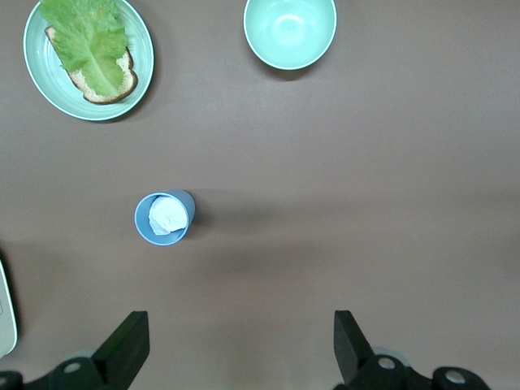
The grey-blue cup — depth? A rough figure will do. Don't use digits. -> nineteen inches
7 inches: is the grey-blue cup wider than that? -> nope
